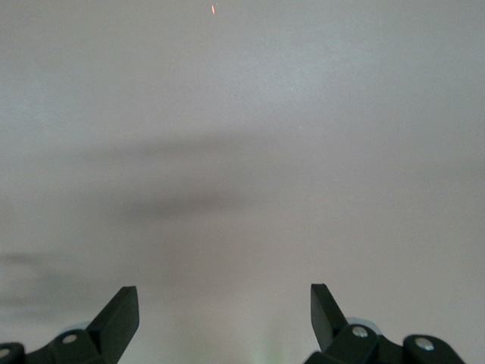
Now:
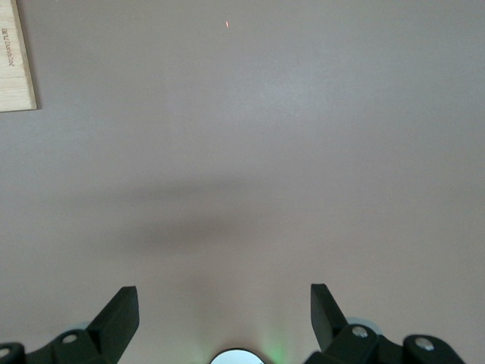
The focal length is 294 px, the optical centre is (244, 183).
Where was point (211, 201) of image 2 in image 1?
[195, 228]
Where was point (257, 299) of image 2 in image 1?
[249, 334]
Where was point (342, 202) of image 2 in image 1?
[350, 230]
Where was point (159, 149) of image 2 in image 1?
[131, 169]
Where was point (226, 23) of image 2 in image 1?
[210, 11]
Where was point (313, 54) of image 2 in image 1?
[320, 52]
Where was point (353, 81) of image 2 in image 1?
[369, 87]
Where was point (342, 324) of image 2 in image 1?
on the gripper
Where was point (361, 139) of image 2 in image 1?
[376, 157]
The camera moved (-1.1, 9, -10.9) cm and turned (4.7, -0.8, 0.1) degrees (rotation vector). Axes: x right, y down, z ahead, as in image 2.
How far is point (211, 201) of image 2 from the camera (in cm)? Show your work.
Same point in image 1: (195, 228)
Lens distortion: small
Without the rotation = (195, 228) rotated by (-4.7, 0.8, -0.1) degrees = (199, 253)
Shift in y = 253 - 201 = 52 px
Pixels from centre = 253 - 183 = 70 px
Depth = (focal length * move down - pixels from centre * move ahead) / shift = (294 * 9 - 70 * (-10.9)) / 52 = (2646 - (-763)) / 52 = 3409 / 52 = 65.6 cm
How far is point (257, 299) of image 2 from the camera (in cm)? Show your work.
Same point in image 1: (249, 334)
Lens distortion: small
Without the rotation = (249, 334) rotated by (-4.7, 0.8, -0.1) degrees = (254, 366)
Shift in y = 366 - 299 = 67 px
Pixels from centre = 366 - 183 = 183 px
Depth = (focal length * move down - pixels from centre * move ahead) / shift = (294 * 9 - 183 * (-10.9)) / 67 = (2646 - (-1994.7)) / 67 = 4640.7 / 67 = 69.3 cm
